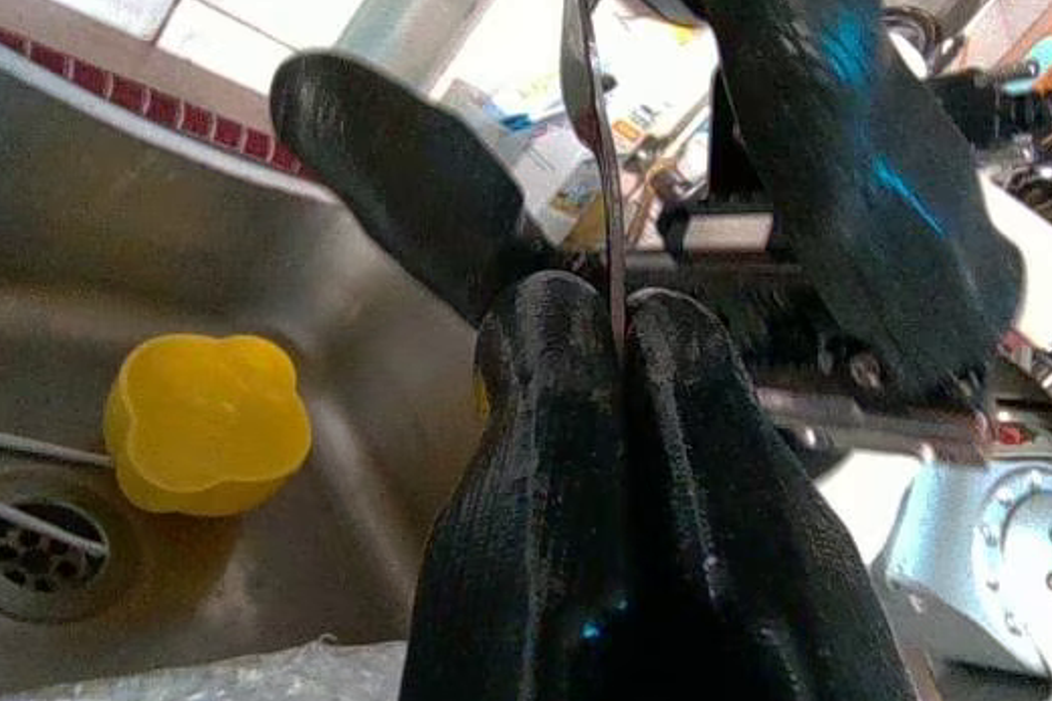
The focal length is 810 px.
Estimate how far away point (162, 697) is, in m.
0.162
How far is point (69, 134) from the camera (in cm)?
39.3
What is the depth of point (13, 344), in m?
0.427
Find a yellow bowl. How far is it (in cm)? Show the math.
Position in the image: (204, 419)
Edges: (103, 424), (309, 424)
Size in pixels = 309 − 103 = 206 px
True size ≈ 11.0 cm
Distance from the camera = focal length × true size ÷ size in pixels = 810 × 11.0 ÷ 206 = 43.3 cm
